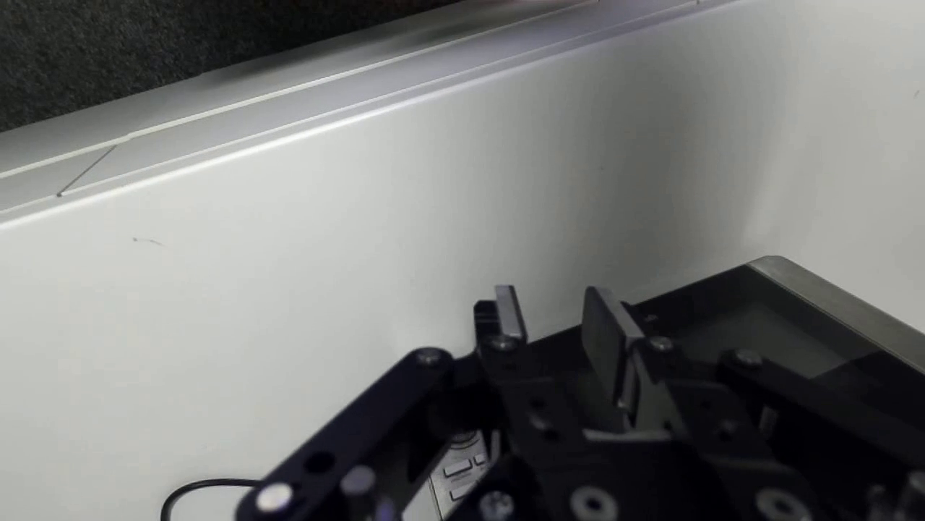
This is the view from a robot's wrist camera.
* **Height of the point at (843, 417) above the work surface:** 13.5 inches
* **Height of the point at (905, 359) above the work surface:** 7.0 inches
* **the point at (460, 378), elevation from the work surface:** 11.9 inches
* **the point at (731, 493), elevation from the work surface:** 14.0 inches
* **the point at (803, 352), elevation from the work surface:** 5.4 inches
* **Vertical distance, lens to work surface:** 15.4 inches
